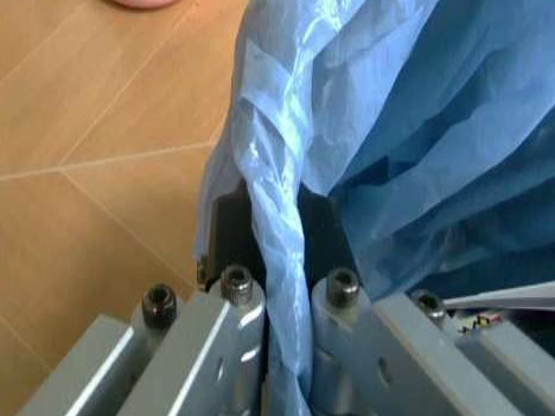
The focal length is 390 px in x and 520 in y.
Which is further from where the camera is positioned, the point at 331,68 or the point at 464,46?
the point at 464,46

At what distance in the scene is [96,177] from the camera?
0.466 m

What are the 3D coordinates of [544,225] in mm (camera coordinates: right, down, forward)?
(137, 7, 213)

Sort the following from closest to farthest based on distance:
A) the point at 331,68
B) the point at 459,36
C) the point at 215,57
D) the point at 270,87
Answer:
the point at 270,87 < the point at 331,68 < the point at 459,36 < the point at 215,57

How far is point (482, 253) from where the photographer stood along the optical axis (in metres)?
0.238

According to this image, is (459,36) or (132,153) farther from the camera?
(132,153)

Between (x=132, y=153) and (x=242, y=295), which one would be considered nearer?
(x=242, y=295)

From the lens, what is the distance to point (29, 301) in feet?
1.296

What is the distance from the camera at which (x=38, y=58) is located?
0.511m

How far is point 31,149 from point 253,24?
476 millimetres

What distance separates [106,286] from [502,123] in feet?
1.290

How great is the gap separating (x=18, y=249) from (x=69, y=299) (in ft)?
0.256

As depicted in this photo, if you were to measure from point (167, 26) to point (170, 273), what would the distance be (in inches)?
12.26

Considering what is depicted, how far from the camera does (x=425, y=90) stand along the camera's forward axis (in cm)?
18.7

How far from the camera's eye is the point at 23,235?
419 mm

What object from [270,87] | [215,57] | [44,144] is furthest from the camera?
[215,57]

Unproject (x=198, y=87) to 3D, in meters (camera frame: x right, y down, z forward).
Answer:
(-0.117, -0.134, 0.553)

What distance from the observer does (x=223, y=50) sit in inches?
23.21

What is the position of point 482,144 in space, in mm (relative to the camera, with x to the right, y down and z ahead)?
(91, -22, 181)

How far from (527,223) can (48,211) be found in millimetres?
463

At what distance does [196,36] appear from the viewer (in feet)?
1.935

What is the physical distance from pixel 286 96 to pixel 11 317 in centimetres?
42.6

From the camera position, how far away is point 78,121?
0.488 m
